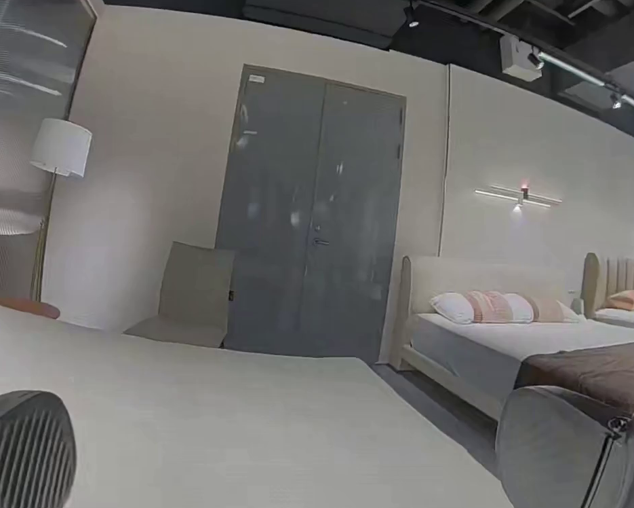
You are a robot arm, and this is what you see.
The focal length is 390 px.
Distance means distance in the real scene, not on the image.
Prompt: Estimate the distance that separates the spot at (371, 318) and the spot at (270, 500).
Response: ~2.73 m

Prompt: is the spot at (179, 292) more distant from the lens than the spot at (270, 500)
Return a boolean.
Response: True

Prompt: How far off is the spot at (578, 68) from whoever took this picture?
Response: ~2.68 m

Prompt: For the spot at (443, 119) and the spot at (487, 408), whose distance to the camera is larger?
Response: The spot at (443, 119)

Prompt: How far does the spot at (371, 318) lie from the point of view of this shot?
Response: ~3.23 m

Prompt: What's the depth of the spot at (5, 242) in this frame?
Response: ~1.95 m

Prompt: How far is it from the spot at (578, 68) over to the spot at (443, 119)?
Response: ~1.40 m

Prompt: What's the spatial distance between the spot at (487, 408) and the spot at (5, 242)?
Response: ~3.06 m

